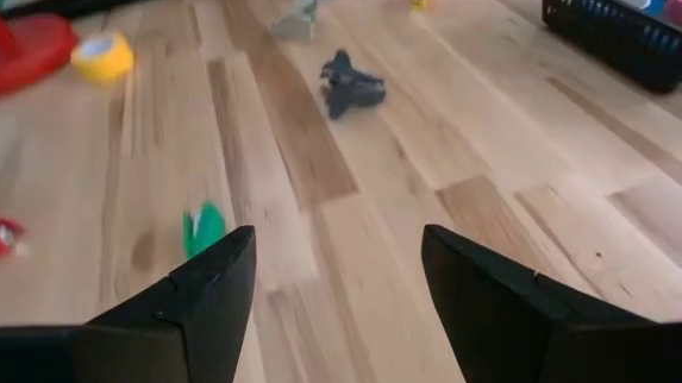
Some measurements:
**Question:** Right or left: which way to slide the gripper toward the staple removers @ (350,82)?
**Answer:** Easy: right.

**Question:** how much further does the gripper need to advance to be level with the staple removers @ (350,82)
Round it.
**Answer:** Close to 9 inches.

